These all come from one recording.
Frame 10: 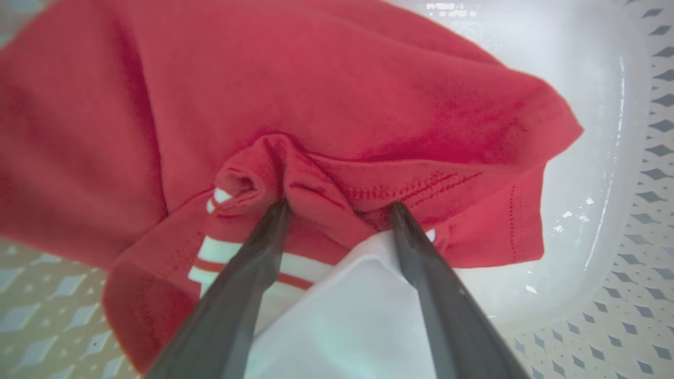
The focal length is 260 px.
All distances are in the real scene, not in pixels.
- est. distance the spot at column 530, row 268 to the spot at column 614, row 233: 4.8 cm
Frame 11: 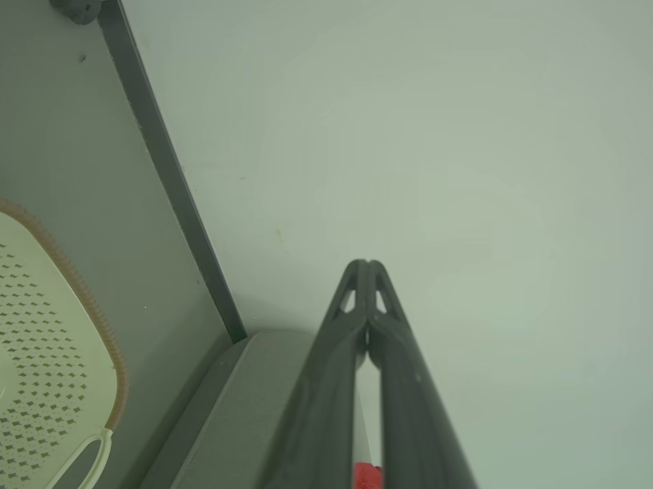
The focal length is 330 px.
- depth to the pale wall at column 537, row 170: 53.0 cm
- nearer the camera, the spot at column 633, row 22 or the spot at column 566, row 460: the spot at column 633, row 22
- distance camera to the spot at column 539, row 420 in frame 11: 75.8 cm
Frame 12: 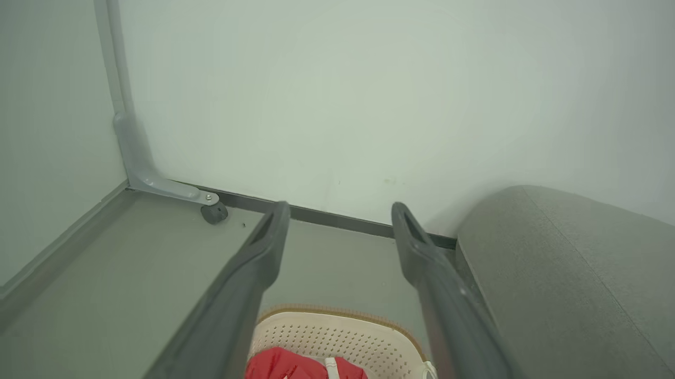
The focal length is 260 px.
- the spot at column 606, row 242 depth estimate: 45.6 cm
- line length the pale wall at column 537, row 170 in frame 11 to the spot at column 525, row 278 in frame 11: 22.0 cm
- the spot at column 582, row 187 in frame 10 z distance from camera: 14.4 cm
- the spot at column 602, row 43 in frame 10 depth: 12.4 cm
